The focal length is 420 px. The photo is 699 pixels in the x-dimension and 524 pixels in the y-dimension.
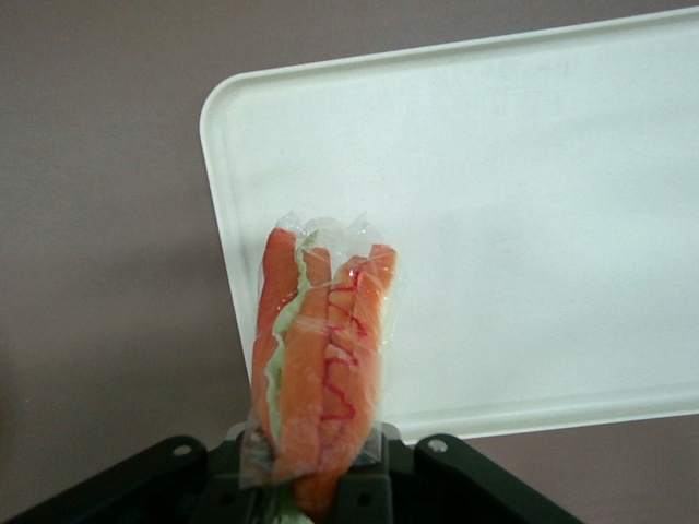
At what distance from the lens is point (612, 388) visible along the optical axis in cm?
31.1

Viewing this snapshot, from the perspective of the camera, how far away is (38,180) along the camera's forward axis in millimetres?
288

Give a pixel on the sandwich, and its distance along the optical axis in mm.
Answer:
(323, 360), 119 mm

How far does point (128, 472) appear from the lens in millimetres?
101

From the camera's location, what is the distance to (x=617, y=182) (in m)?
0.28

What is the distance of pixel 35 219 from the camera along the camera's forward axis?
0.29 m

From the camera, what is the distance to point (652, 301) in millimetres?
297

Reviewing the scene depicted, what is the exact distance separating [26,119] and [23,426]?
0.760 ft

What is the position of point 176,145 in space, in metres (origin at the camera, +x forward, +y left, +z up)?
(0.281, 0.117, 0.081)

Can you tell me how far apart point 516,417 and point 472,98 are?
23.0cm

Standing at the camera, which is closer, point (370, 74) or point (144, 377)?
point (370, 74)

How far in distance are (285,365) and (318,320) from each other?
1.8 cm

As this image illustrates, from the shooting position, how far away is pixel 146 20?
0.27m

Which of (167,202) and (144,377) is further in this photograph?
(144,377)

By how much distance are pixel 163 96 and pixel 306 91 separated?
3.70 inches

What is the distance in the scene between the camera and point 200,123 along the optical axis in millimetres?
275

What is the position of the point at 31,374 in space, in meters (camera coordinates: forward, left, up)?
(0.320, 0.244, -0.082)

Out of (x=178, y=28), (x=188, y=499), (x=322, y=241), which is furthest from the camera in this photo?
(x=178, y=28)
